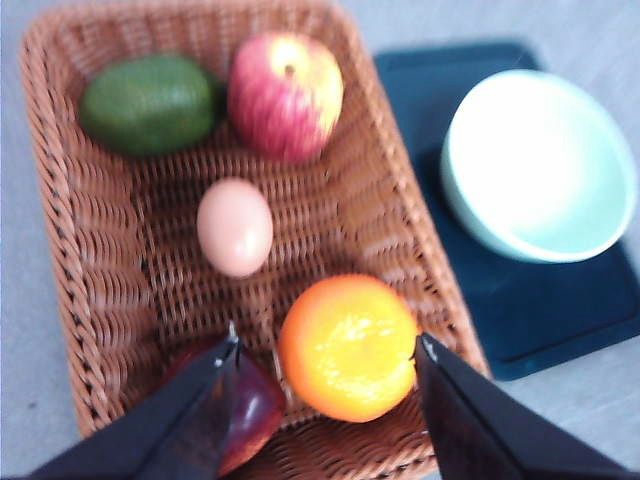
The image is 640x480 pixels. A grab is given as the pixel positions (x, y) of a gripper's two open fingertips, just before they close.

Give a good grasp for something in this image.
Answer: [[180, 239], [285, 233]]

